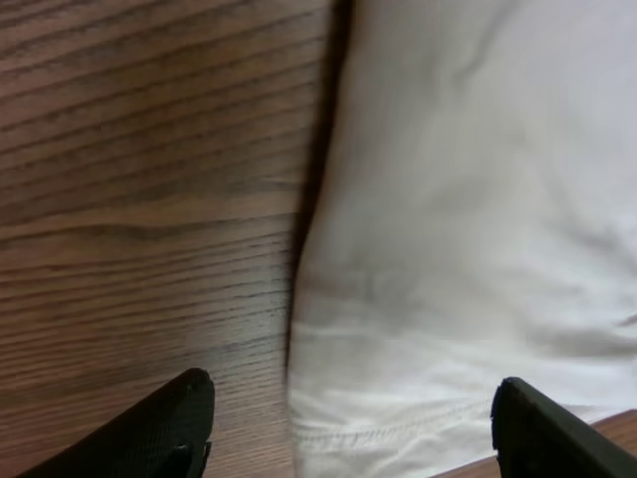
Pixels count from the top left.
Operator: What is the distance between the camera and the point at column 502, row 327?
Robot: Depth: 20.8 cm.
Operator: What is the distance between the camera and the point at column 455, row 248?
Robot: Depth: 18.5 cm.
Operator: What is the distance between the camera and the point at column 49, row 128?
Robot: Depth: 15.4 cm.
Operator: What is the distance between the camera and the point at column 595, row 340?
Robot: Depth: 22.2 cm.
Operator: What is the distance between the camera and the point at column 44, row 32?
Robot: Depth: 14.2 cm.
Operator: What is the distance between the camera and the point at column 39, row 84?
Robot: Depth: 14.8 cm.
